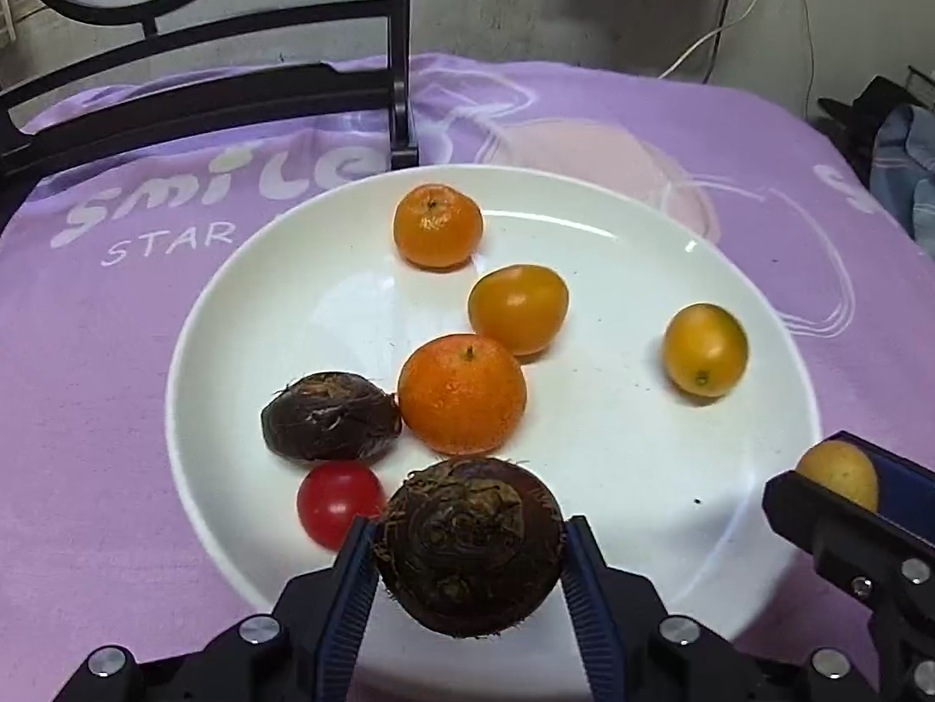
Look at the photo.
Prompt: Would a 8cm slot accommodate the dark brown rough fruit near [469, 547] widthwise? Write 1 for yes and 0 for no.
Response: 1

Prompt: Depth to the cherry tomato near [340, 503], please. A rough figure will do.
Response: 15cm

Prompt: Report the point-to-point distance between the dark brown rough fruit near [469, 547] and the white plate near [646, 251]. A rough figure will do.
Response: 20cm

